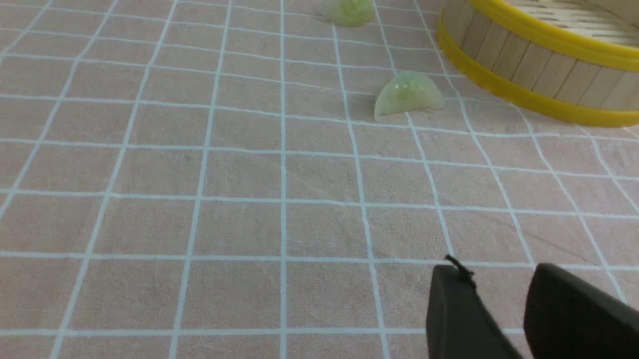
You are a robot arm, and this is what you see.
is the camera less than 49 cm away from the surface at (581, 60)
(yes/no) Yes.
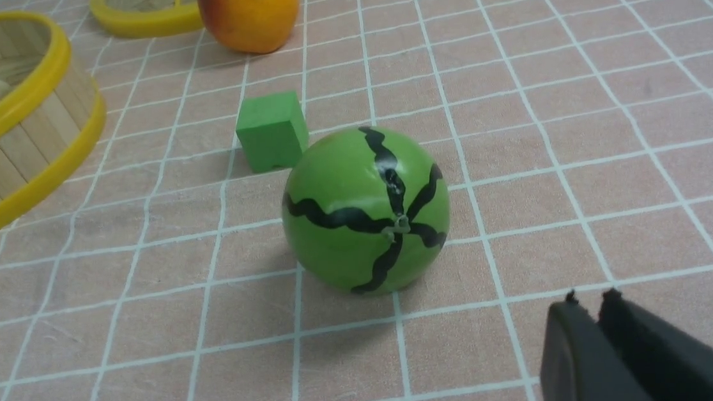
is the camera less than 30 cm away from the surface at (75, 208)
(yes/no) No.
